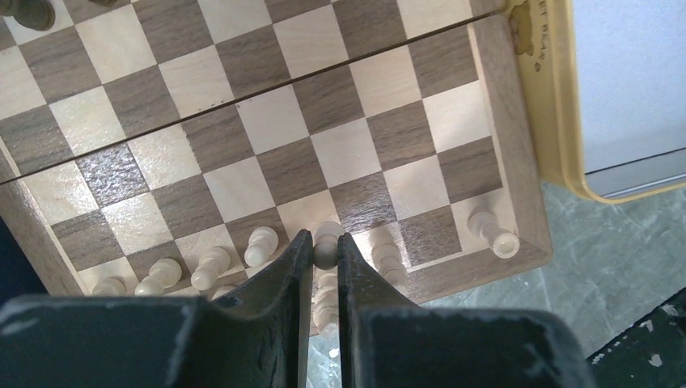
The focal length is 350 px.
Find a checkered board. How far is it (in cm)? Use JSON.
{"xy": [374, 147], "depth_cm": 18.6}
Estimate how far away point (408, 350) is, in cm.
3.2
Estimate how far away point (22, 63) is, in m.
0.172
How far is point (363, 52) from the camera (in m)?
0.175
